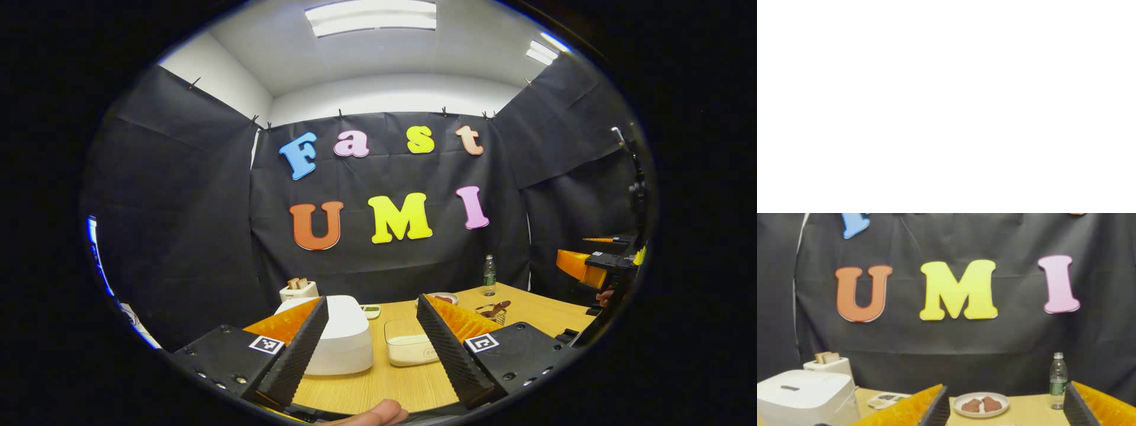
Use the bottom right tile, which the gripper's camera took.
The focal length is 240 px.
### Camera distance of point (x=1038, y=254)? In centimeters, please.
Approx. 97.7 centimeters.

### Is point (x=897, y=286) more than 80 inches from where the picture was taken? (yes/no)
No.

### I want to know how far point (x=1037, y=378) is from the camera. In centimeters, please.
Approx. 96.4 centimeters.

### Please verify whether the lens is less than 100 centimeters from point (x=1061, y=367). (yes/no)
Yes.

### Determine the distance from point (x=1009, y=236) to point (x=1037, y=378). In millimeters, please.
Approx. 764 millimeters.

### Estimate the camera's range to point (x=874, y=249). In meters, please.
Approx. 1.098 meters.

